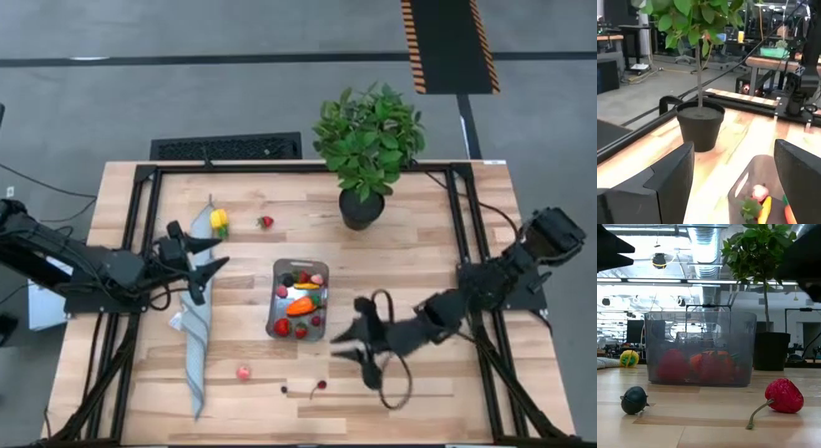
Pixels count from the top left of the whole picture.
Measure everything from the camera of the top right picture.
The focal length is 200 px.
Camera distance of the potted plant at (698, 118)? 47.1 centimeters or so.
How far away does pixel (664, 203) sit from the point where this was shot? The depth is 6.4 centimeters.
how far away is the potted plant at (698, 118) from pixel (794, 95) About 37.5 centimeters.
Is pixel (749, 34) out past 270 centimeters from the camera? yes
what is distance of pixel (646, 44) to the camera About 538.9 centimeters.
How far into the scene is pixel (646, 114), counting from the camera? It's 282.7 centimeters away.
